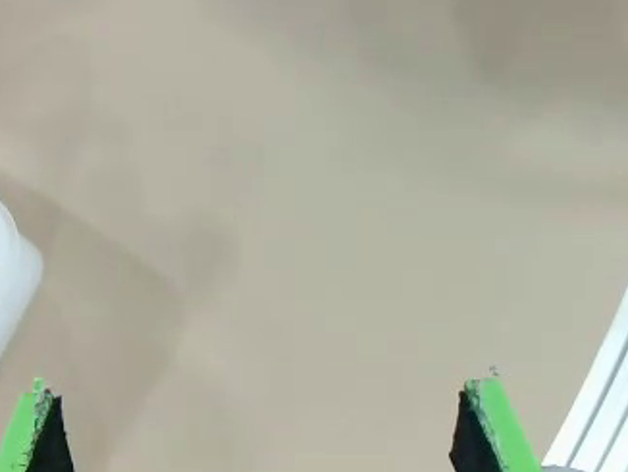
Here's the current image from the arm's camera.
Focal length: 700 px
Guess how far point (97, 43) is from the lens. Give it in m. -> Roughly 0.493m from the viewpoint.
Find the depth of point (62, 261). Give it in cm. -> Around 47.0cm.
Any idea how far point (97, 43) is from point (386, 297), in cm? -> The distance is about 28.2cm.
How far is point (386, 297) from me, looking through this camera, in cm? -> Estimated at 46.3cm.
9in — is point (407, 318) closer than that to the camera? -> no
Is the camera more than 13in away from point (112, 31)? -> yes
